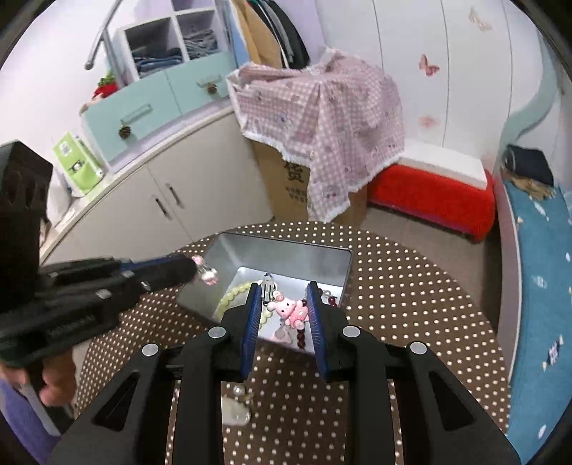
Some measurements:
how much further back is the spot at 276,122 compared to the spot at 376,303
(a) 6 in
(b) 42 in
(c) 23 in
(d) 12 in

c

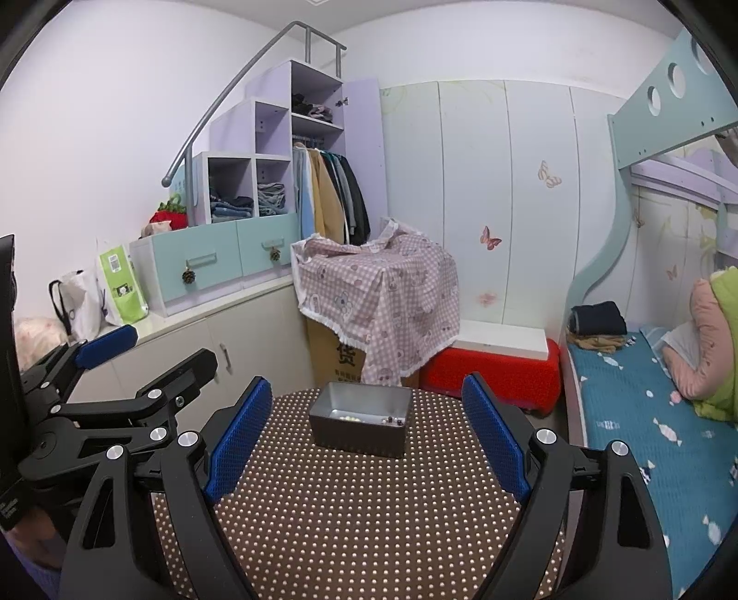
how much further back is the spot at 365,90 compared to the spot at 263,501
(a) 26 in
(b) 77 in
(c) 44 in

c

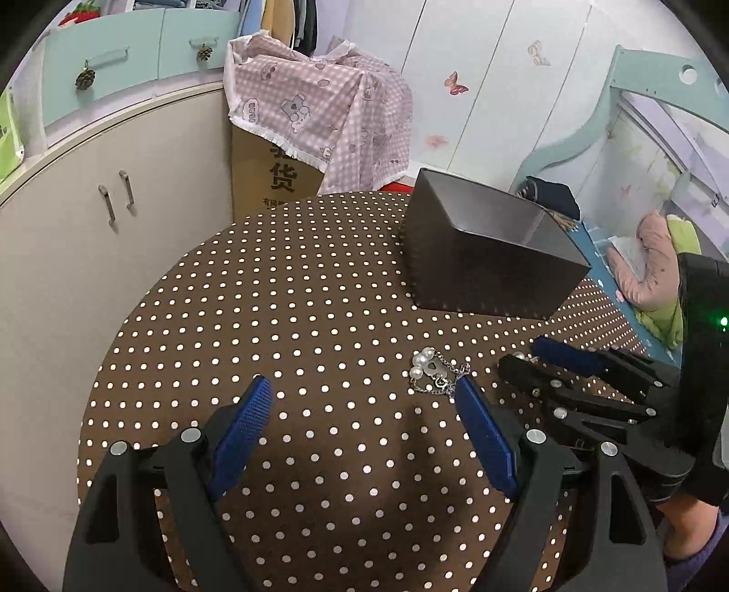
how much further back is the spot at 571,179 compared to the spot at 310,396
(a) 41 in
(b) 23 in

a

